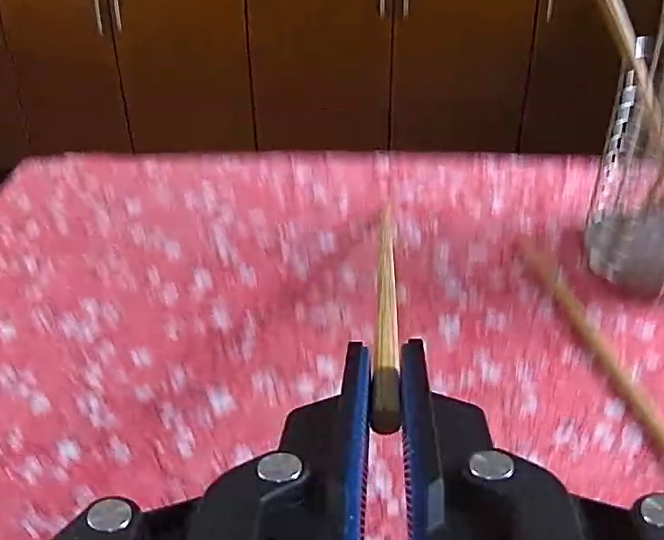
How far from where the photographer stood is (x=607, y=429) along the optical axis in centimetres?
22.9

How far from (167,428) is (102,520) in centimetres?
18.7

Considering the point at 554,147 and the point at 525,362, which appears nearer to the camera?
the point at 525,362

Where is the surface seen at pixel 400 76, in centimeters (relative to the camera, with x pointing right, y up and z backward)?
(17.7, 50.6, -138.3)

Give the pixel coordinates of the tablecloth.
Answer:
(103, 355)

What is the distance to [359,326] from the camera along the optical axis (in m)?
0.29

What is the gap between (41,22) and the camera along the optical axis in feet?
4.19

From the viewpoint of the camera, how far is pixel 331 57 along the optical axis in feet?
4.45

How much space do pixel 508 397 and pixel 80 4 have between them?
4.815 feet

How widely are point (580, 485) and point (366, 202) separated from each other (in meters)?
0.23

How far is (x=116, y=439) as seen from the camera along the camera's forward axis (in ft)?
0.77

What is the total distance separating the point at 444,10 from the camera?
1257 millimetres

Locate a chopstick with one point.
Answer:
(387, 301)

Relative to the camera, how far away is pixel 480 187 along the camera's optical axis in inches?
15.34

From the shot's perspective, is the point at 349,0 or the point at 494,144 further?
the point at 494,144

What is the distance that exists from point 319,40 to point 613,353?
4.098 ft

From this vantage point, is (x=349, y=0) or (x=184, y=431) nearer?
(x=184, y=431)

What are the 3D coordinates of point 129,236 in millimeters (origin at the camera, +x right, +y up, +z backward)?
(-135, 20, -352)

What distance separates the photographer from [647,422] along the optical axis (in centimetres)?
22.6
